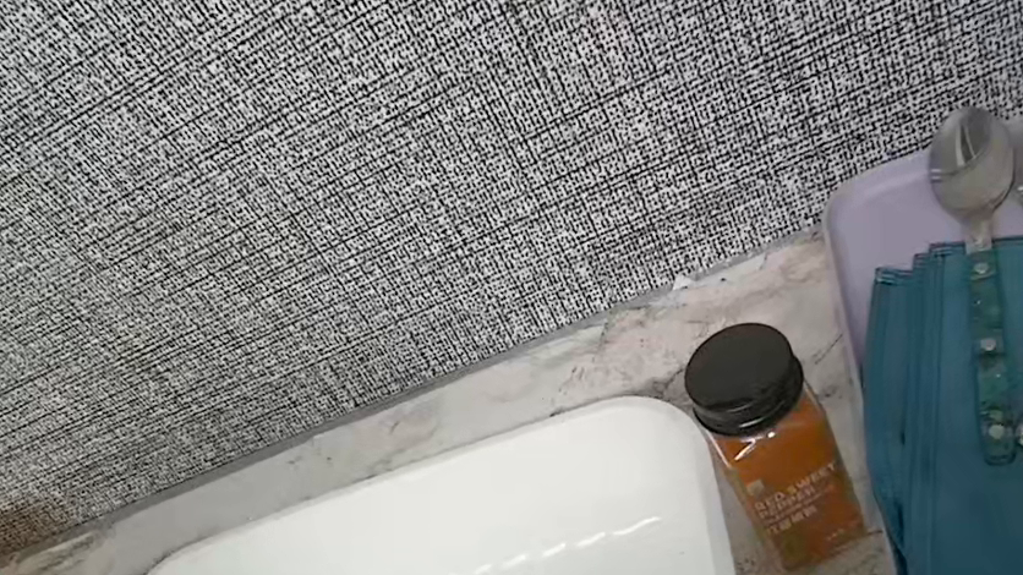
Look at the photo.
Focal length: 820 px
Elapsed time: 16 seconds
Need to know how long the spice jar at (776,452) is before moving on. Reply in plain English. -> Probably 10.9 centimeters.
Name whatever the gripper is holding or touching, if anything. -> Nothing that can be seen.
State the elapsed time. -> 16 seconds
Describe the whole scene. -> A marbled surface runs along a backdrop with a black and white woven pattern. On it are a glossy white tray or dish and a clear jar of orange-red powder with a black lid. At the right, a metal spoon with a green handle rests on a folded teal-blue cloth over a pale purple tray.
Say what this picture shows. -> A tilted view of a tabletop with a white tray or dish, a black-lidded jar of orange-red powder, and a spoon on a blue cloth.
